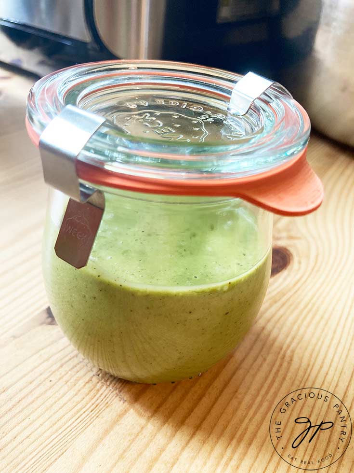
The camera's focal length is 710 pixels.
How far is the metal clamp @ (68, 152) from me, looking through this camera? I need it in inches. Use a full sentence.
In this image, the depth of the metal clamp @ (68, 152) is roughly 6.1 inches.
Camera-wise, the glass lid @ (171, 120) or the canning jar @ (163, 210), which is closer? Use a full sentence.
Depth-wise, of the glass lid @ (171, 120) and the canning jar @ (163, 210), the nearer is the canning jar.
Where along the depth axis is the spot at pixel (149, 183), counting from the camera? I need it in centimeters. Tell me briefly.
The depth of the spot at pixel (149, 183) is 16.0 centimeters.
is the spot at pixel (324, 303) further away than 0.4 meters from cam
no
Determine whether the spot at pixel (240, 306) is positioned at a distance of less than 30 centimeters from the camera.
yes
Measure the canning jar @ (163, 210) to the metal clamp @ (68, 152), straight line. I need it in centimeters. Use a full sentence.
Measured point to point, the canning jar @ (163, 210) and the metal clamp @ (68, 152) are 3.4 centimeters apart.
